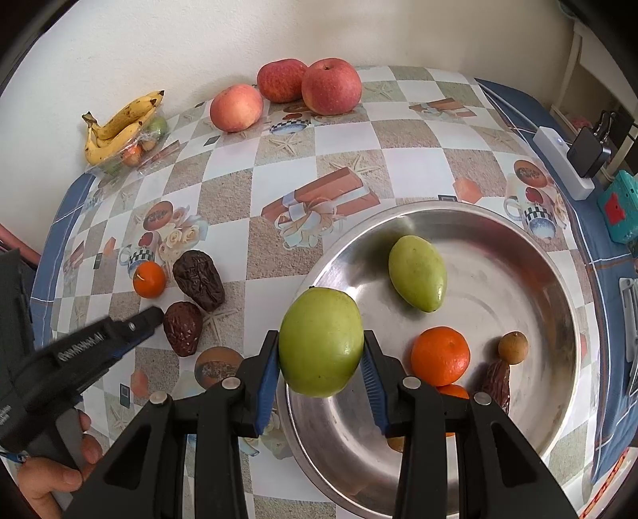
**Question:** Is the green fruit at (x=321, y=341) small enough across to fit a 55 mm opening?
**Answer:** yes

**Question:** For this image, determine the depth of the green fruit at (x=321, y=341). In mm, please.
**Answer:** 97

